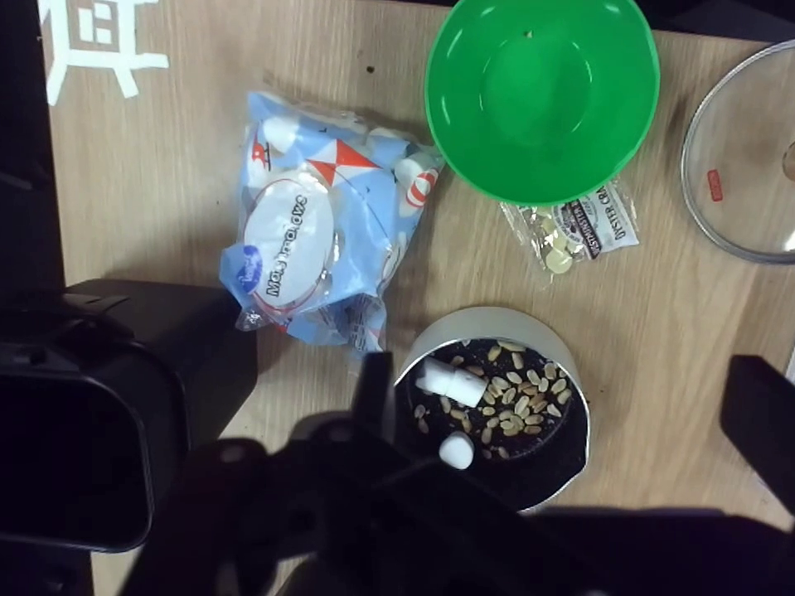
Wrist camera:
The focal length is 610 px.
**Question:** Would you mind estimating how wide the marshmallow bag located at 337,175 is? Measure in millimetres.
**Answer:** 131 millimetres

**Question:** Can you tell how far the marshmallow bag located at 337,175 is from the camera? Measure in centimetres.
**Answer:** 44.3 centimetres

